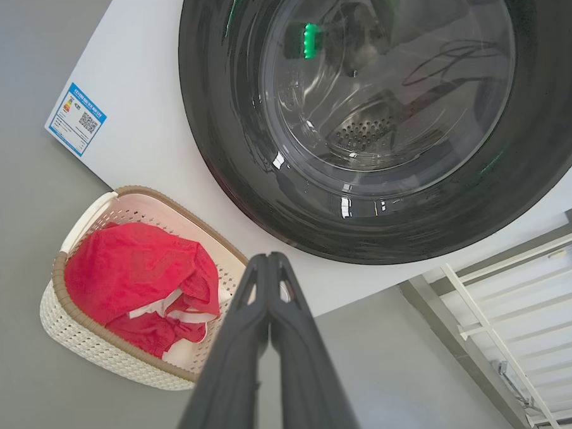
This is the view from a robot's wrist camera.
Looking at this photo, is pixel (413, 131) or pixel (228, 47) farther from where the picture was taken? pixel (413, 131)
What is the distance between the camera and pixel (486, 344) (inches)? about 59.6in
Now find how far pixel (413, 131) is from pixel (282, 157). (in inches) about 6.7in
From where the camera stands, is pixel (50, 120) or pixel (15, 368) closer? pixel (15, 368)
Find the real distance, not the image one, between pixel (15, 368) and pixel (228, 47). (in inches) about 16.4in
